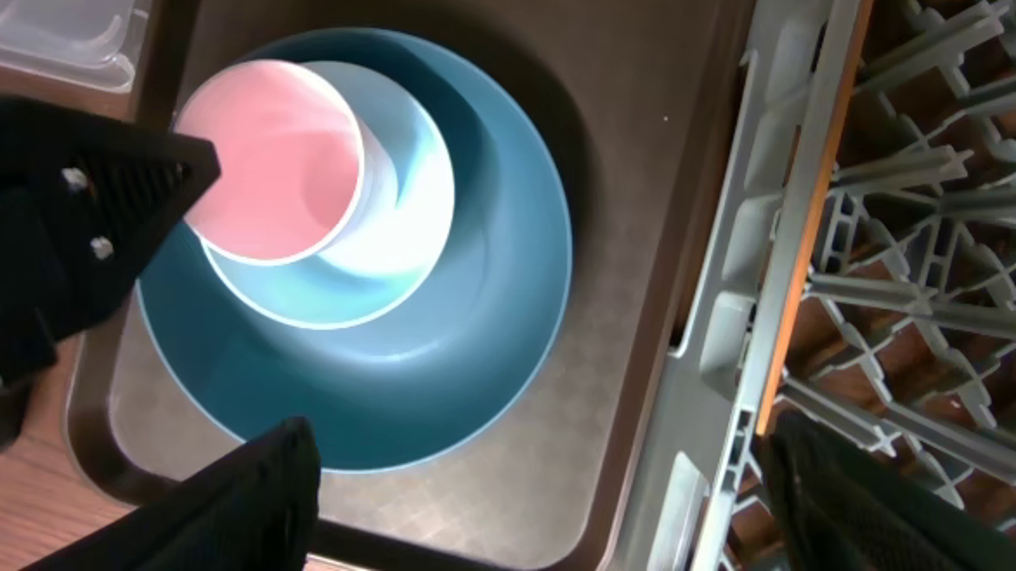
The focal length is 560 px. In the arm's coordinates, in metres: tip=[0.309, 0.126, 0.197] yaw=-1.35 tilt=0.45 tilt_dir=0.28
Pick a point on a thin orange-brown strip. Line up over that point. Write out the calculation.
Thin orange-brown strip: at (815, 207)
Where the gripper would land: (543, 343)
Error right in the image ~ 0.098 m
Error up in the image ~ 0.056 m
Image right, in the arm's axes = (cos(yaw), sin(yaw)) = (cos(-1.35), sin(-1.35)) = (0.219, -0.976)
Image up, in the arm's axes = (-sin(yaw), cos(yaw)) = (0.976, 0.219)
Move = error right * image right + error up * image up = 0.098 * (0.219, -0.976) + 0.056 * (0.976, 0.219) = (0.076, -0.083) m
Goal = tip + move = (0.309, 0.126) + (0.076, -0.083) = (0.385, 0.043) m
Distance to move = sqrt(0.076**2 + (-0.083)**2) = 0.113 m
Lined up before moving (within 0.02 m)? 0.113 >= 0.02, so no
